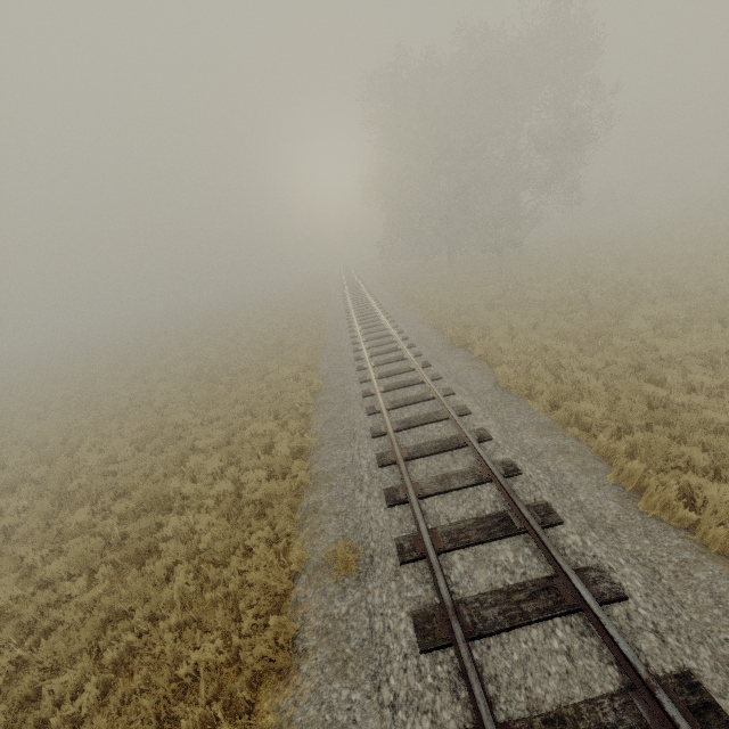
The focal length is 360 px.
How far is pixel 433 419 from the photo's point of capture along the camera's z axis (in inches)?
351

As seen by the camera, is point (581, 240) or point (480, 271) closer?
point (480, 271)

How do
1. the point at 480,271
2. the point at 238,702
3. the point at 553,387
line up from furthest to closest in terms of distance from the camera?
the point at 480,271 > the point at 553,387 > the point at 238,702

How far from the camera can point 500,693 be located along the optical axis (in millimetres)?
3699

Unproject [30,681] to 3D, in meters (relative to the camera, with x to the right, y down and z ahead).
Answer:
(-4.91, 4.66, 5.36)

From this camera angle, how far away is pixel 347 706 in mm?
4004

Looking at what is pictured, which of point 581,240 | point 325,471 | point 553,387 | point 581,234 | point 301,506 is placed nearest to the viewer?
point 301,506

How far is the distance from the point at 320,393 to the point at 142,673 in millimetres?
8512

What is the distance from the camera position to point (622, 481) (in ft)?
20.0

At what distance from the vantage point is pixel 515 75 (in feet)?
82.8

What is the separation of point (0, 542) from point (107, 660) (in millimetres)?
6333

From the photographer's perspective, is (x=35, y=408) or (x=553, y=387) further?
(x=35, y=408)

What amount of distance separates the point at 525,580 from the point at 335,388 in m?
8.82

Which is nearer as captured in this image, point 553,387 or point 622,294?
point 553,387
